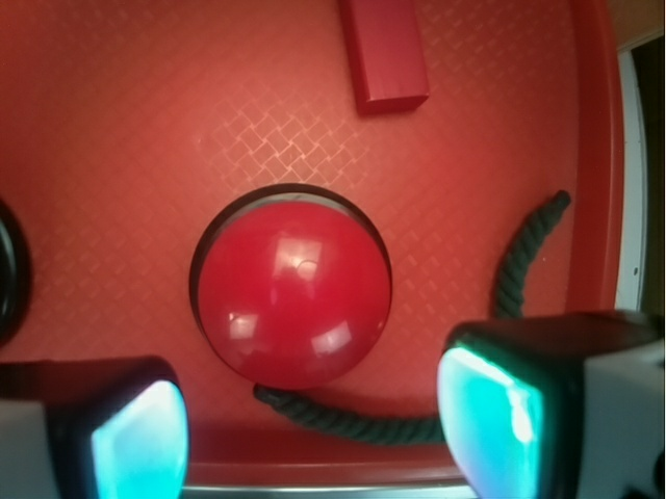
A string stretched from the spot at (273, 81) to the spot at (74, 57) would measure 8.7 centimetres.
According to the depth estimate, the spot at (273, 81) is 14.4 centimetres from the camera.
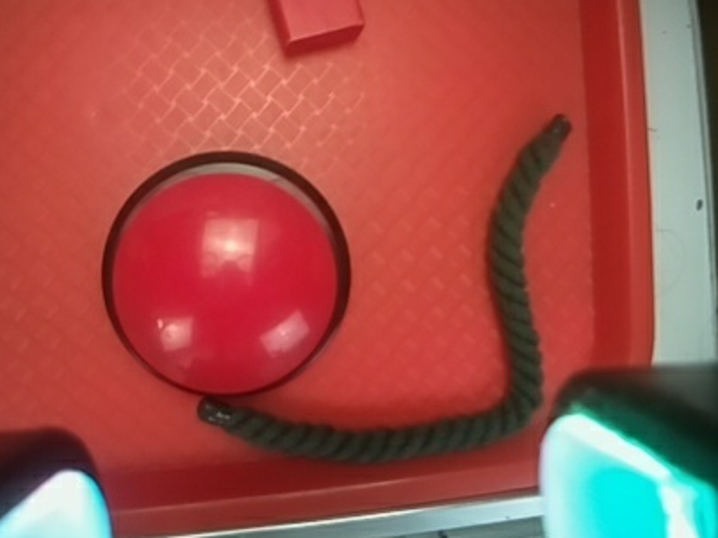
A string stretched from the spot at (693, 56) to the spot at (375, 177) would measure 14.9 centimetres.
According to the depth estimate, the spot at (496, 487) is 21.8 centimetres from the camera.
